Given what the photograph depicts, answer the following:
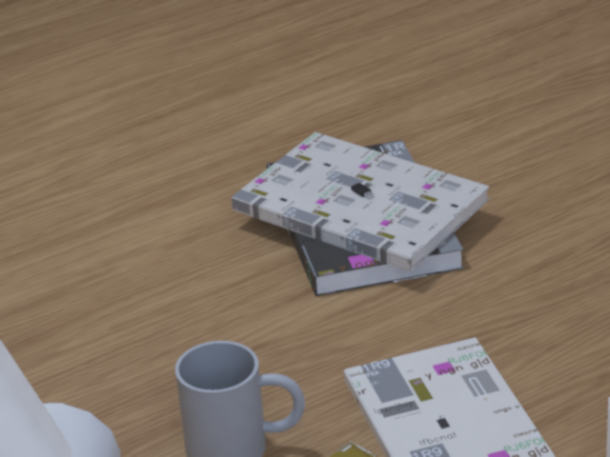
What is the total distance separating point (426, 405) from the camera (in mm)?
1602

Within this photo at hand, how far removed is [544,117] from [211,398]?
66.3cm

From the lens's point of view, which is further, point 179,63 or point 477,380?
point 179,63

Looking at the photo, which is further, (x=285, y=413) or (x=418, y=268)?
(x=418, y=268)

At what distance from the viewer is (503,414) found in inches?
62.41

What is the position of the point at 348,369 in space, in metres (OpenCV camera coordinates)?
(0.039, 0.127, 1.650)

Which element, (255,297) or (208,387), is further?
(255,297)

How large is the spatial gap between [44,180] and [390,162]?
378 mm

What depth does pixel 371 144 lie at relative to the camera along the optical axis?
1997 millimetres

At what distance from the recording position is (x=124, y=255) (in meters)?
1.847

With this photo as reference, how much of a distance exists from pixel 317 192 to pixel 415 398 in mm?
313

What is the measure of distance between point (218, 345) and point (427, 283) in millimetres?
284

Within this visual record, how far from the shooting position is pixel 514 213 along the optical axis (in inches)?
73.49

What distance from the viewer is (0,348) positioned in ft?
3.874

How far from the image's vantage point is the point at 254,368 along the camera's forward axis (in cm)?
153.6

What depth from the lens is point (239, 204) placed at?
185.1 centimetres

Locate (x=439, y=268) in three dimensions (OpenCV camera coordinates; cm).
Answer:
(13.1, 3.8, 178.7)

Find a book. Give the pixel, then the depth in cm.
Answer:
(353,220), 180.4 cm
